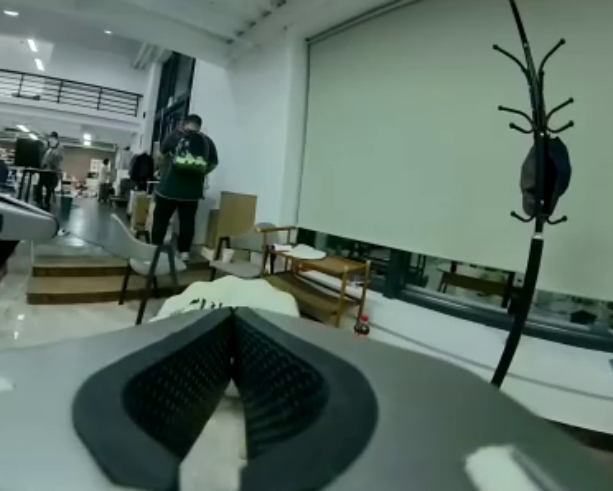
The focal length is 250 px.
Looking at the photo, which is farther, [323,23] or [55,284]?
[323,23]

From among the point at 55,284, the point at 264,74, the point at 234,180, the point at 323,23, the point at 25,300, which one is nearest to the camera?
the point at 25,300

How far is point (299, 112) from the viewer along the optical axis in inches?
79.76

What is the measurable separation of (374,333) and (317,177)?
125.2 cm

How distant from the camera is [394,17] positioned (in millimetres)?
1413

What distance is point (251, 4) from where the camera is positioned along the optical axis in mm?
1646

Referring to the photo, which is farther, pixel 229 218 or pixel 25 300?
pixel 229 218

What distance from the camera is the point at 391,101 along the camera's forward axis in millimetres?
1592

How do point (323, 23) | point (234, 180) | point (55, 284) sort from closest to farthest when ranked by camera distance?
point (55, 284)
point (323, 23)
point (234, 180)

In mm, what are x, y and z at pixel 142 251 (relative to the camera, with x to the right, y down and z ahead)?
(-993, 78, 1345)

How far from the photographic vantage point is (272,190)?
215.8cm

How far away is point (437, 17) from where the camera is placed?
4.071ft

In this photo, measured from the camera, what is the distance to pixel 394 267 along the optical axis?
5.913 ft

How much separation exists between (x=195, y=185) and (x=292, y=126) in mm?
1103

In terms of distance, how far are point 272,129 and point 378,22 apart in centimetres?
127.4

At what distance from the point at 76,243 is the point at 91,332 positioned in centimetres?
149.3

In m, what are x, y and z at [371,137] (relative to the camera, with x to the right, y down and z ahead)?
(0.499, -0.750, 1.733)

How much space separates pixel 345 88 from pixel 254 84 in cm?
101.8

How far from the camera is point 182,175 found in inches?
82.75

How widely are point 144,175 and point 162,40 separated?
351.2 centimetres

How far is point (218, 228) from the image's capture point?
2.663m

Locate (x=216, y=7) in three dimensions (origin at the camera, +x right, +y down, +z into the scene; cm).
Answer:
(-74.1, -228.6, 161.8)
